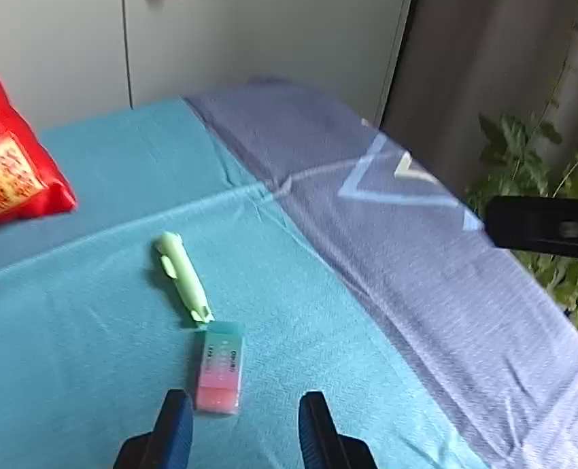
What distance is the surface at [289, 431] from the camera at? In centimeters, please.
18.2 cm from the camera.

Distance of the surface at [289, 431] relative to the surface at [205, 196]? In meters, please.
0.176 m

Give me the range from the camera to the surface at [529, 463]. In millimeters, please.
177 mm or so.

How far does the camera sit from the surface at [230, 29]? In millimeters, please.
The depth is 595 mm.

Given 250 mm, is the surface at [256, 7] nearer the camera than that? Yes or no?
No.

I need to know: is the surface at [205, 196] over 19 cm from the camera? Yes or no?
Yes.

